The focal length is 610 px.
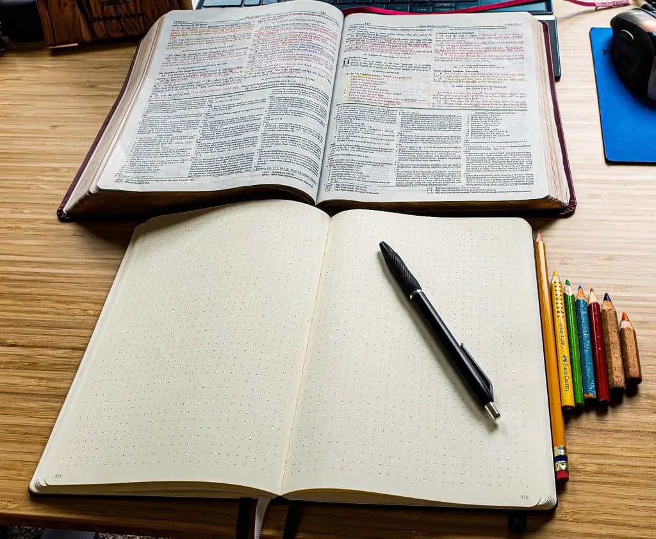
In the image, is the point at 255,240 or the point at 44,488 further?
the point at 255,240

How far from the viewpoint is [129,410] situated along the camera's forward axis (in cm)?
53

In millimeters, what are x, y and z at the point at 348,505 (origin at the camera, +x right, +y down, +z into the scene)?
(16, 186, 484)

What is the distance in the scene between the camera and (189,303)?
1.93 ft

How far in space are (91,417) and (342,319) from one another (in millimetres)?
235

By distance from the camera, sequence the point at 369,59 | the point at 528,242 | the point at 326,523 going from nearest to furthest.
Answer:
the point at 326,523
the point at 528,242
the point at 369,59

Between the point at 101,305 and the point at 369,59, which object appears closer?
the point at 101,305

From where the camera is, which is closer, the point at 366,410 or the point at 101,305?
the point at 366,410

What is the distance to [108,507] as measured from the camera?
496 millimetres

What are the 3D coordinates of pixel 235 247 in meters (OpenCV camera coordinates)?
(-0.09, -0.02, 0.62)

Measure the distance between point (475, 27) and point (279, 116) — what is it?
0.31 m

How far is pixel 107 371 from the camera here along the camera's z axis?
0.56 metres

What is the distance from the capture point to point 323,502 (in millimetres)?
485

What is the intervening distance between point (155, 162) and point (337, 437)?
395 millimetres

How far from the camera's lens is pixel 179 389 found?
53 cm

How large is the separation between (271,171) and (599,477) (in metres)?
0.42

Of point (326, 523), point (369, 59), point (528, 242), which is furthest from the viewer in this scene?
point (369, 59)

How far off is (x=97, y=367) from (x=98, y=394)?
3 centimetres

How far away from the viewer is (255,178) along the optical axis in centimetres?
66

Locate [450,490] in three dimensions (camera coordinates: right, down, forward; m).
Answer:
(0.09, 0.17, 0.46)

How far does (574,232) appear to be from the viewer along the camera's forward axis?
2.12 feet

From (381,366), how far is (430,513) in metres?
0.12

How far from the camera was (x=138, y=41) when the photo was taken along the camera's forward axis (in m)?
0.96
